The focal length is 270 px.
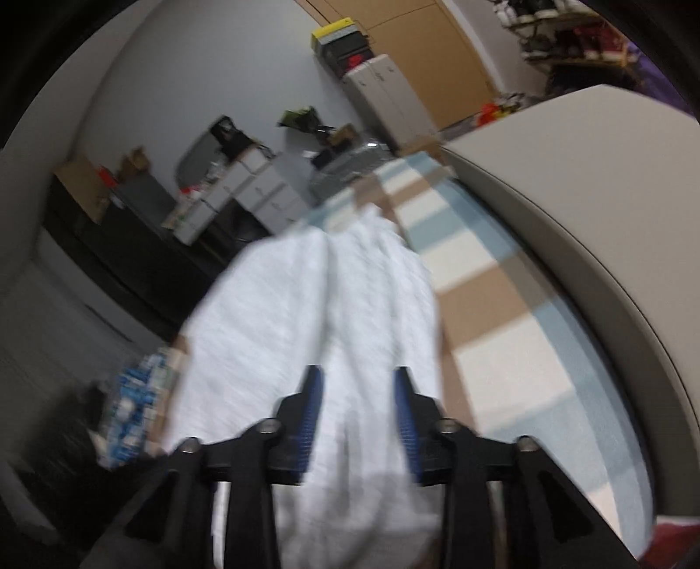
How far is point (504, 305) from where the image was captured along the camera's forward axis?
0.605 ft

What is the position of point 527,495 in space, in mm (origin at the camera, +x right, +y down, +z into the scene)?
(47, 54, 49)

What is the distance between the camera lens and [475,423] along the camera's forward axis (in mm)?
147

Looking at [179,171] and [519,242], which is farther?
[179,171]

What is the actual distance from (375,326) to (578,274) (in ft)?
0.506

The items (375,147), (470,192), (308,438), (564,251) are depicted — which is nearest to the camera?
(308,438)

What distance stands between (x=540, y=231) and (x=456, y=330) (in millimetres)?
102

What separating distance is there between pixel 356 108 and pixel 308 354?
195.6cm

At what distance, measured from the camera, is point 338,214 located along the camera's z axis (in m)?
0.501

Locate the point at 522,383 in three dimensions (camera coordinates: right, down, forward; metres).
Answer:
(0.104, 0.052, 0.143)

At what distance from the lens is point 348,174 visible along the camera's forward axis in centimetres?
133.3

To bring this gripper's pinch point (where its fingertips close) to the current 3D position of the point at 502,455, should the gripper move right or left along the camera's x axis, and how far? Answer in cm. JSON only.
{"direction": "right", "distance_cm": 4.6}

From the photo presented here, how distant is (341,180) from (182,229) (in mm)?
1285

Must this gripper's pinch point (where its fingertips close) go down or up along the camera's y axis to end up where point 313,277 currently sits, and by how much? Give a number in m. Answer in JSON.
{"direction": "up", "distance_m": 0.058}

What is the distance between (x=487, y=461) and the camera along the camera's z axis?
0.066 metres

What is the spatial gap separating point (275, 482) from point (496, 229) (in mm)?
269

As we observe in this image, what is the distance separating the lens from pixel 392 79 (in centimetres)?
112.1

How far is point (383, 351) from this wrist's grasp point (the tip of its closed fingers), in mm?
66

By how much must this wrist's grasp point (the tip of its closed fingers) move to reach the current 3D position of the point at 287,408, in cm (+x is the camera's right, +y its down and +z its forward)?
(-2.8, 0.4, -3.6)

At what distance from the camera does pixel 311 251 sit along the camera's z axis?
264mm

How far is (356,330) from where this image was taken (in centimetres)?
21.0

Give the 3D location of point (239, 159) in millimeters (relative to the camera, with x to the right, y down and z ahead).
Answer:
(-772, -916, 1447)

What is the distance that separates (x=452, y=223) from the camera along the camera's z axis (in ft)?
0.928

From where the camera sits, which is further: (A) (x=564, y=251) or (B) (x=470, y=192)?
(B) (x=470, y=192)

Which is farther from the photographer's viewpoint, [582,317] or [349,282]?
[349,282]

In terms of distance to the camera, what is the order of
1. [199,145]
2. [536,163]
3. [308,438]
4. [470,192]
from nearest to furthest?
1. [308,438]
2. [536,163]
3. [470,192]
4. [199,145]
